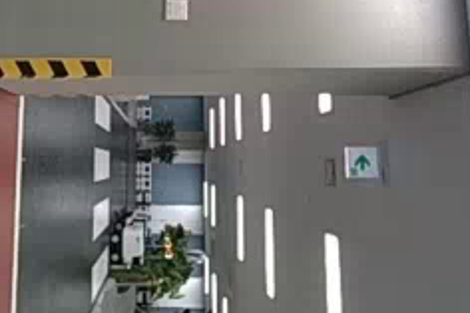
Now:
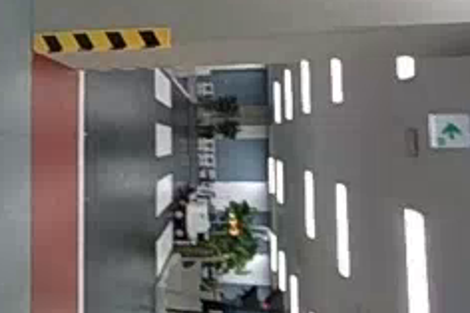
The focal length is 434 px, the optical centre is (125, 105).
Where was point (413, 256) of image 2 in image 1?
[331, 277]
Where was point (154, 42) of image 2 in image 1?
[95, 72]
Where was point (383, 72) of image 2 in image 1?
[305, 106]
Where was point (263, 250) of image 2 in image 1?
[197, 273]
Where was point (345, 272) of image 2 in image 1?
[271, 293]
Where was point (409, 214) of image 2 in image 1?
[328, 238]
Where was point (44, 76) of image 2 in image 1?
out of view
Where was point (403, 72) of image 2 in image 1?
[323, 107]
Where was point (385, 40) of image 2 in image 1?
[305, 79]
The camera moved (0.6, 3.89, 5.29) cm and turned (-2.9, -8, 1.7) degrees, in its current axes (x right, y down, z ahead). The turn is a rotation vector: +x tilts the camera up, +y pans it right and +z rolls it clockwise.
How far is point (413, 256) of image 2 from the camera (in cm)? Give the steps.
Match in image 1: (331, 277)
Lens distortion: small
Without the rotation = (331, 277) rotated by (2.9, 8, -1.7) degrees = (411, 257)
Parallax in x = 411 - 413 = -2 px, too small to triangulate
Depth by eye ≈ 340.5 cm
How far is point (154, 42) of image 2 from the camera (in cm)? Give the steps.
Match in image 1: (95, 72)
Lens distortion: small
Without the rotation = (95, 72) rotated by (2.9, 8, -1.7) degrees = (154, 50)
Parallax in y = 50 - 42 = 8 px, too small to triangulate
Depth by eye ≈ 233.2 cm
